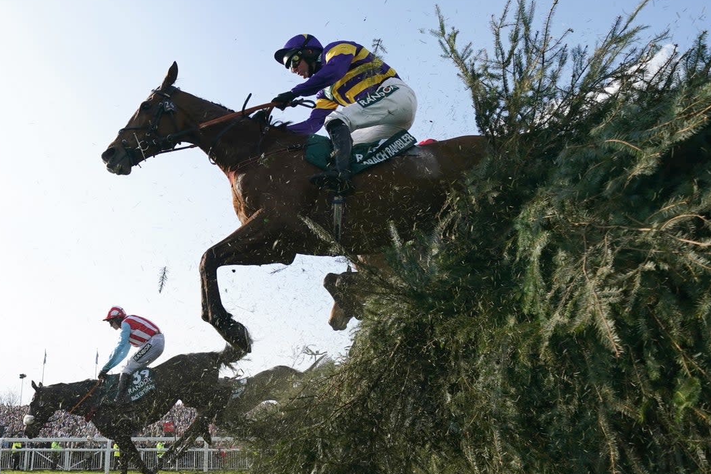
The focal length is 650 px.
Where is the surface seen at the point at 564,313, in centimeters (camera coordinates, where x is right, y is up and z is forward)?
(96, -35, 304)

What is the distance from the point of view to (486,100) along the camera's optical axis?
13.8 feet

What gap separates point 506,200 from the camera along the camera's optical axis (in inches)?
155

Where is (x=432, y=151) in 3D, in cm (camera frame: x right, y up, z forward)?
(61, 67, 514)

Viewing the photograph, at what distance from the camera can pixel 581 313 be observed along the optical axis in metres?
2.93

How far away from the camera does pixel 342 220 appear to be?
520 cm

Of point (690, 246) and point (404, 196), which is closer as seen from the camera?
point (690, 246)

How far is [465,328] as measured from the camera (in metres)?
3.61

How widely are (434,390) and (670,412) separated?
137cm

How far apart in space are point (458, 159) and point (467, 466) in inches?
90.2

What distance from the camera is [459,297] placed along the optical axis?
3732 mm

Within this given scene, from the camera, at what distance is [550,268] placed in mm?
3344

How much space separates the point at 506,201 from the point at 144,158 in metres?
3.57

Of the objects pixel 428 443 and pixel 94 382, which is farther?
pixel 94 382

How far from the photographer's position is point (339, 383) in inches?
167

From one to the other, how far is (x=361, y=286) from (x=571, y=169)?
1.36 m

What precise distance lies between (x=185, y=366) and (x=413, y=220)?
22.3 ft

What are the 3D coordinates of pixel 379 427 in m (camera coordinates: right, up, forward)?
(0.15, -1.20, 4.13)

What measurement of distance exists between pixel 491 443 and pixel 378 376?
2.81ft

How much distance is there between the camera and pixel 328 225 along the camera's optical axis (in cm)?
529

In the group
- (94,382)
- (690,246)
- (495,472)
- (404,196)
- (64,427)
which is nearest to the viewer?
(690,246)

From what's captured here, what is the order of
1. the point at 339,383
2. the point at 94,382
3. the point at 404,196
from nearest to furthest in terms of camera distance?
the point at 339,383
the point at 404,196
the point at 94,382
